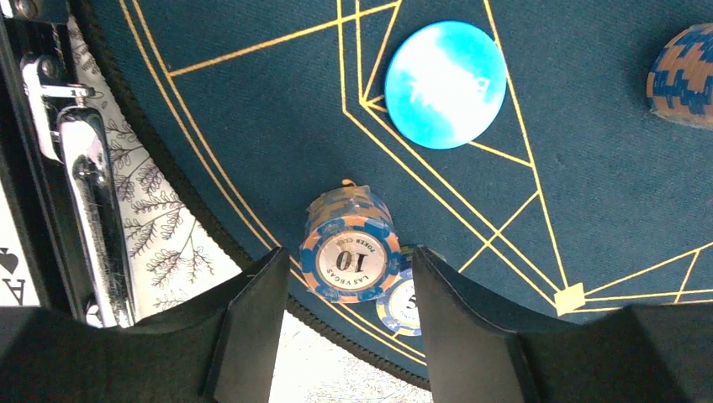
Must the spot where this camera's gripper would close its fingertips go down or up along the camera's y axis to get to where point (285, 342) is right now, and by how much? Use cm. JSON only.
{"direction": "down", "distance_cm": 6.0}

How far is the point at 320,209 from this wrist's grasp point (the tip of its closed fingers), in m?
0.02

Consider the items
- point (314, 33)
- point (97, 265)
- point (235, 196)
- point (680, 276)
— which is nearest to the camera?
point (97, 265)

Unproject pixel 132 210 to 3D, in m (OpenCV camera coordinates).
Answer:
(-0.107, 0.002, 0.170)

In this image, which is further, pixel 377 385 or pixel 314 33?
pixel 377 385

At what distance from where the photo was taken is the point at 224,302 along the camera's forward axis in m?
0.09

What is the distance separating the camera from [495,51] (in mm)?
143

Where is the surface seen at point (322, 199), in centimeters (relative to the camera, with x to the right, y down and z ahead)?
(-1.6, -0.3, 16.0)

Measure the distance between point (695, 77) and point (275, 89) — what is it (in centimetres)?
16.1

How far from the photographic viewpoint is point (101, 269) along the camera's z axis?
0.11 m

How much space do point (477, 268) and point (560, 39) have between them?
11.1 cm

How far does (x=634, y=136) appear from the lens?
0.541 ft

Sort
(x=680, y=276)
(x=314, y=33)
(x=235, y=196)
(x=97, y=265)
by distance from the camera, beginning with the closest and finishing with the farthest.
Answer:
(x=97, y=265) < (x=314, y=33) < (x=235, y=196) < (x=680, y=276)

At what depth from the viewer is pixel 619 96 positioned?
0.16 meters

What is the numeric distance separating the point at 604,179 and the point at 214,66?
18.2cm

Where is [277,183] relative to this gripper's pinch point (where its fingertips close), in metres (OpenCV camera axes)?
(-0.034, -0.029, 0.014)

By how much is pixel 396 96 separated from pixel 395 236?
0.06m

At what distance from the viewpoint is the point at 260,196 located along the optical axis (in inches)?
6.50

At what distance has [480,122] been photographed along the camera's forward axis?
0.501ft

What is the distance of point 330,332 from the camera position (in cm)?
19.9

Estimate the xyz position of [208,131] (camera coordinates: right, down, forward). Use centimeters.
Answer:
(-6.3, -3.1, 15.2)

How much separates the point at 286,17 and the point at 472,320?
0.412 ft

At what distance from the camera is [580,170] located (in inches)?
6.68

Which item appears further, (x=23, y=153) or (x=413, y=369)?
(x=413, y=369)

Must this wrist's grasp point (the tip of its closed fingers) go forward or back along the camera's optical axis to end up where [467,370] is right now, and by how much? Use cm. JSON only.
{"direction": "back", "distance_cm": 7.0}

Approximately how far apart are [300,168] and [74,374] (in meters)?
0.13
